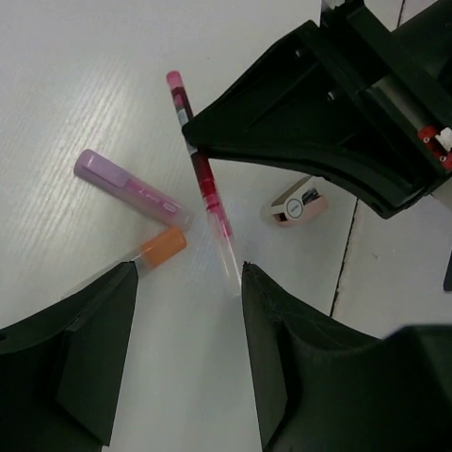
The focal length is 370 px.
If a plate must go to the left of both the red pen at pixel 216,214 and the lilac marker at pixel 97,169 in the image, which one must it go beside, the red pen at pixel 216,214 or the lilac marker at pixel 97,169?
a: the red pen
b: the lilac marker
b: the lilac marker
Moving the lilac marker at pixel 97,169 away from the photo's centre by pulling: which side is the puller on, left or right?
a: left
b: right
a: left
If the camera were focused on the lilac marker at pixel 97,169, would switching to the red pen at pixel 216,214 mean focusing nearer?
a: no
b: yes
b: yes
